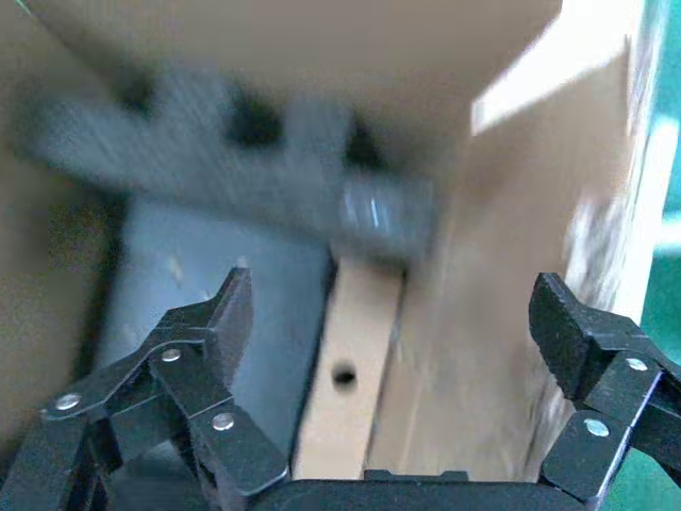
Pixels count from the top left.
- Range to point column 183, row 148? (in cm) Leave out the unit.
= 27.7
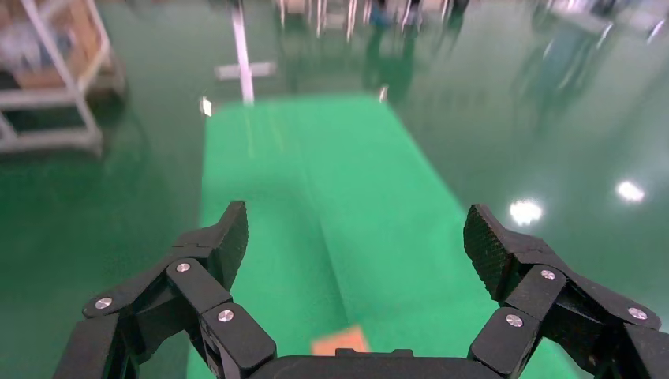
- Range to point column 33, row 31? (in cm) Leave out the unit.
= 146.3
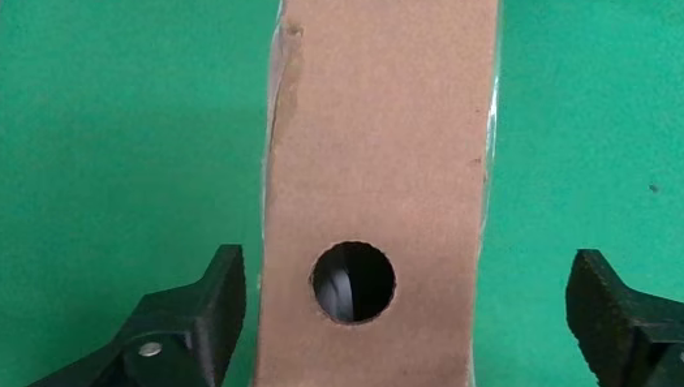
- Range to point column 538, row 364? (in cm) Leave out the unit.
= 33.8
